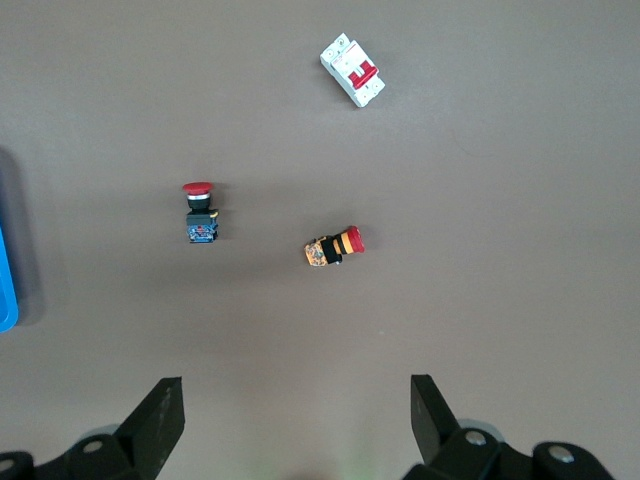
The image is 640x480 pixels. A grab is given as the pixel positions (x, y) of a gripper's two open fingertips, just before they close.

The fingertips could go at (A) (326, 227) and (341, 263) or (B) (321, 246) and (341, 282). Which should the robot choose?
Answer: A

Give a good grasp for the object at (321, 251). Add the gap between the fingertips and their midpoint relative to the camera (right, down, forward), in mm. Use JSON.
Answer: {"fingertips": [[305, 259], [363, 230]], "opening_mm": 90, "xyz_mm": [16, 5, 541]}

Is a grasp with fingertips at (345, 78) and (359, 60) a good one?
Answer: No

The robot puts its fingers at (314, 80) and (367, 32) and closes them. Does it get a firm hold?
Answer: Yes

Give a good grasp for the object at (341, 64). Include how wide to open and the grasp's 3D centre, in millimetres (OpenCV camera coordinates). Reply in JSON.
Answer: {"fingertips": [[334, 87], [371, 53]], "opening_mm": 57, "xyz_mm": [36, -201, 452]}

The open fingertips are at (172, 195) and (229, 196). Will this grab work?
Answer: Yes

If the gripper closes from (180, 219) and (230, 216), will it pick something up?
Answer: Yes

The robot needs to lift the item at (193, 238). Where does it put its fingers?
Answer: [[182, 212], [225, 209]]

